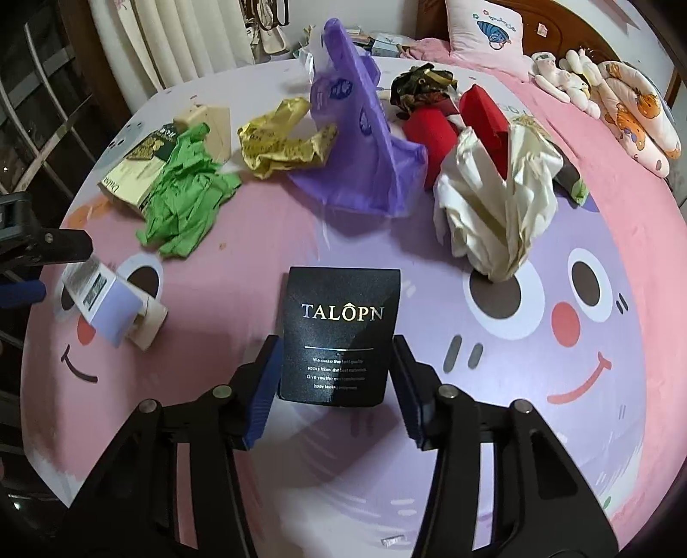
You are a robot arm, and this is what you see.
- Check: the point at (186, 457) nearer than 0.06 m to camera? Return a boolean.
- False
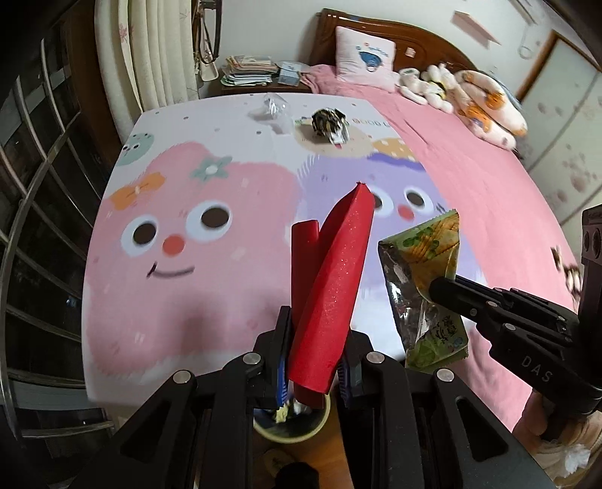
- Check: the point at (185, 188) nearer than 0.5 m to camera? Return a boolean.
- True
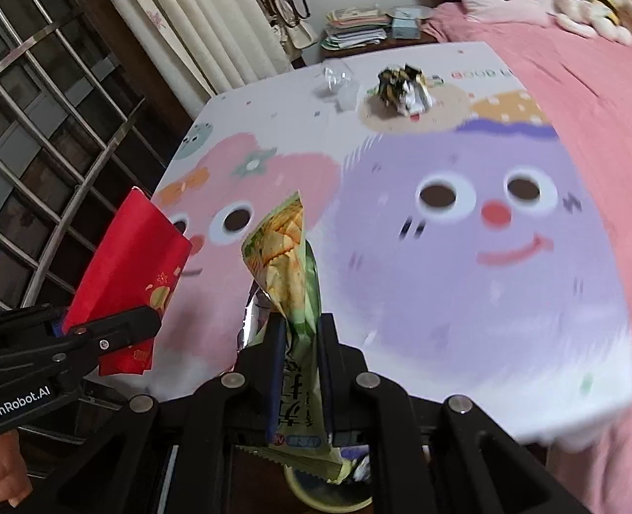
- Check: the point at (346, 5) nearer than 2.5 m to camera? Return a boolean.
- True
